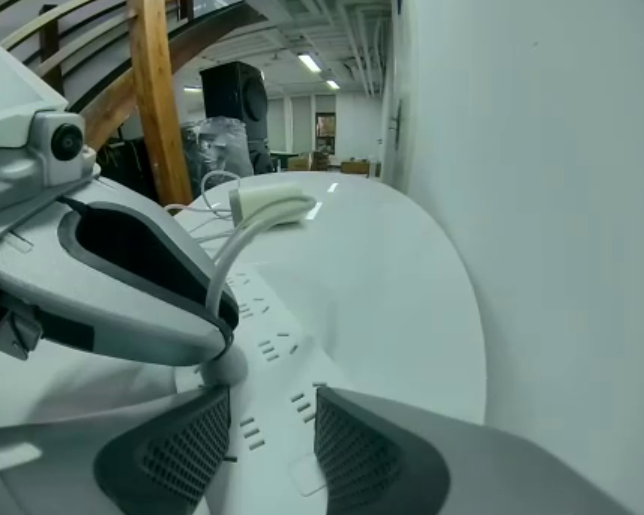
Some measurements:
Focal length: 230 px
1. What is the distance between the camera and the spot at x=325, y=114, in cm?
521.5cm
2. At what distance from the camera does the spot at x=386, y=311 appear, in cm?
21.1cm
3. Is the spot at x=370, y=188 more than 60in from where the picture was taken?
No
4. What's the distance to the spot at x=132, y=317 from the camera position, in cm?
5.9cm
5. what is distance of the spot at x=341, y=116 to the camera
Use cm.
522.8cm
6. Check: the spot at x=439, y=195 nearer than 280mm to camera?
No
